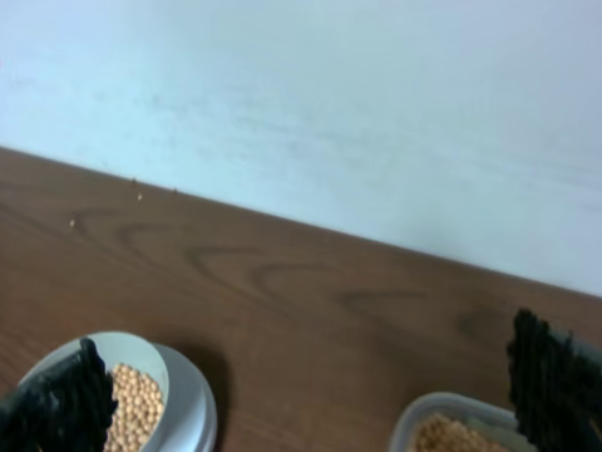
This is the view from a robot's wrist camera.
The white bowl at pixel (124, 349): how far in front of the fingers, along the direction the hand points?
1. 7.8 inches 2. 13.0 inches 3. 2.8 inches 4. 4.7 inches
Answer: 1.
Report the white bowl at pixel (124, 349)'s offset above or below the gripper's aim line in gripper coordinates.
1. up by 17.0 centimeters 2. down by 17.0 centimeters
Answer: 2.
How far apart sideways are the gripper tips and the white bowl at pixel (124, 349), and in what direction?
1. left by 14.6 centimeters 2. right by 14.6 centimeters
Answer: 1.
